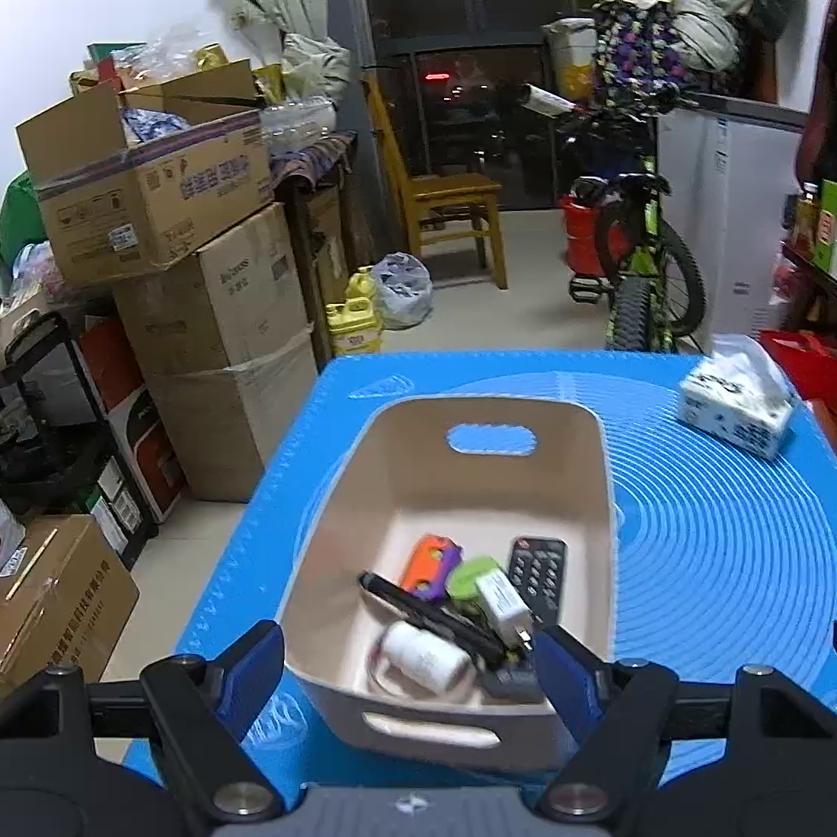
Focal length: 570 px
Q1. If the robot picked up the black remote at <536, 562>, which horizontal direction would it need to carry it to reach the beige bin at <401, 486>?
A1. left

Q2. Does the white cylinder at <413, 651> have a width below 6 centimeters?
A2. yes

Q3. If the white cylinder is your reference, is the beige bin at <401, 486> up or down in this image?
A3. up

Q4. Express, in the camera's frame, the shift needed to bring the black remote at <536, 562> to the location of the white cylinder at <413, 651>: left/right, up/down, forward/back. Measure in cm.
A4. left 10.4 centimeters, then down 5.7 centimeters, then back 6.8 centimeters

